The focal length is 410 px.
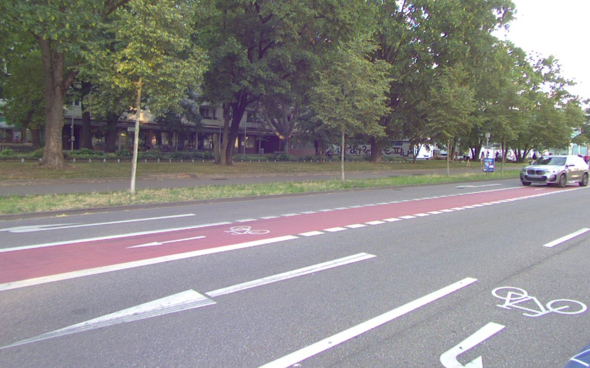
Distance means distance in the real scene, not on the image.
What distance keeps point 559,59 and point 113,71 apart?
204 feet

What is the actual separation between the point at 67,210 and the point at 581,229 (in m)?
11.2

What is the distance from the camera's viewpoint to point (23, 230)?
7.22 m

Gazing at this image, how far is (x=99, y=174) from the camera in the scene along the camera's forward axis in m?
16.0

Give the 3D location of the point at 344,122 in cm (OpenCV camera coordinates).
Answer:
(219, -268, 1868)

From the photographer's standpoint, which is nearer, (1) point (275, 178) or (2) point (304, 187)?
(2) point (304, 187)

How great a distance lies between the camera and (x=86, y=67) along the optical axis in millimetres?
12562

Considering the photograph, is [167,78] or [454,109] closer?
[167,78]

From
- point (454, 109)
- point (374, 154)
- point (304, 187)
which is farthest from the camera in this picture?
point (374, 154)

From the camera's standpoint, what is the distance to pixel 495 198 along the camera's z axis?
1510 cm

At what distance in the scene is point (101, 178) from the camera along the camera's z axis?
1538cm

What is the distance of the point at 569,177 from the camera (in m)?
22.5

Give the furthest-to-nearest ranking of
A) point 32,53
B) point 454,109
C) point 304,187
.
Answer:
point 454,109, point 32,53, point 304,187

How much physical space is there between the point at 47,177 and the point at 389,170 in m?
21.9

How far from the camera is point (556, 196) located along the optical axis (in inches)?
642

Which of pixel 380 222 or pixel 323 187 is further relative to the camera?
pixel 323 187

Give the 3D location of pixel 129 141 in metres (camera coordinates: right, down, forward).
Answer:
(-23.95, -5.89, 57.68)

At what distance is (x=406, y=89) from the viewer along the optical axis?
28.0 m

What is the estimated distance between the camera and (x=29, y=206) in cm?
913

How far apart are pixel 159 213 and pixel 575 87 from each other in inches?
2251

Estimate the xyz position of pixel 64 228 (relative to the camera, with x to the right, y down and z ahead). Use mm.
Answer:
(-4392, 838, 7595)

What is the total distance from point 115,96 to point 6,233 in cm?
571

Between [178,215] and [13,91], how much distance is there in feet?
55.0
